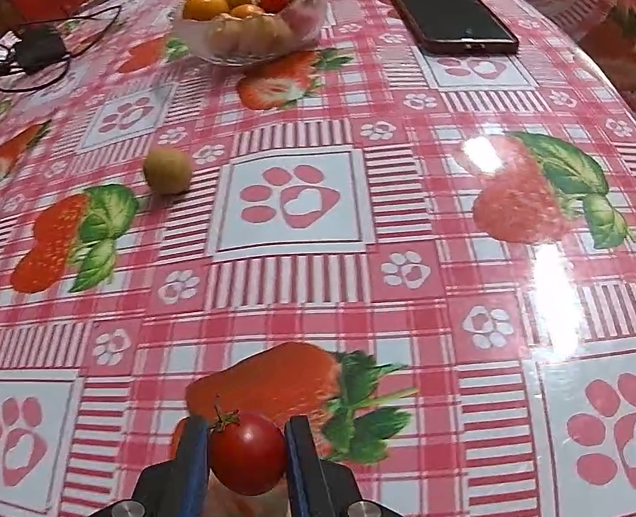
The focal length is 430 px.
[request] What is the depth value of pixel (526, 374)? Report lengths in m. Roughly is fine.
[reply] 0.14
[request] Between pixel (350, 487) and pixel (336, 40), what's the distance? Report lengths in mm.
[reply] 310
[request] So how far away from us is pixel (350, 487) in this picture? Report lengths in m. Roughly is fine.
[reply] 0.08
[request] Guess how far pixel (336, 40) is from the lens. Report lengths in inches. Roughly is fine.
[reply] 12
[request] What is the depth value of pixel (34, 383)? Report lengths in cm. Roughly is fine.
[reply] 16
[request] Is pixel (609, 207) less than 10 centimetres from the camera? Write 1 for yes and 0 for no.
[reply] 0
